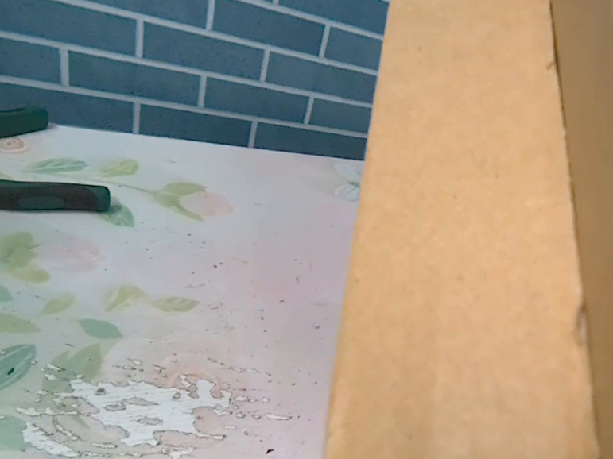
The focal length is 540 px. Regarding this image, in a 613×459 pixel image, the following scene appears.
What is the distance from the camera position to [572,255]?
0.237 feet

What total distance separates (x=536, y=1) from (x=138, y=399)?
13.10 inches

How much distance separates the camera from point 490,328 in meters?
0.070

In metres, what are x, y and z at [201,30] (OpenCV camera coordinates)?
(-0.098, -0.190, 0.659)

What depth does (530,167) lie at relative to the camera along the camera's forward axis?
8.6cm

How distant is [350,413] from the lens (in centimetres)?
7.2

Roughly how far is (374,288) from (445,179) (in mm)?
23

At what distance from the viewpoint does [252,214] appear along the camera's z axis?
22.32 inches

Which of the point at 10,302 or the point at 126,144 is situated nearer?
the point at 10,302

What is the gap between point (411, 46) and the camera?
0.121 meters

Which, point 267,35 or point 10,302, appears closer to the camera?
point 10,302

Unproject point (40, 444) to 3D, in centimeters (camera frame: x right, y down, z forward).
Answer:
(-14.3, 11.5, 33.7)

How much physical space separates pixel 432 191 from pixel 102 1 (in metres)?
0.601

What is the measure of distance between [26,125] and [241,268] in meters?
0.230

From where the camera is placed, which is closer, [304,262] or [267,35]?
[304,262]

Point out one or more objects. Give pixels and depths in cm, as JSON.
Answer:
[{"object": "side wall", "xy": [465, 360], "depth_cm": 6.8}]

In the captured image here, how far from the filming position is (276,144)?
2.483ft

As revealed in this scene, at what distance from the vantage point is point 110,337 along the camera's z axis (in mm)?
409
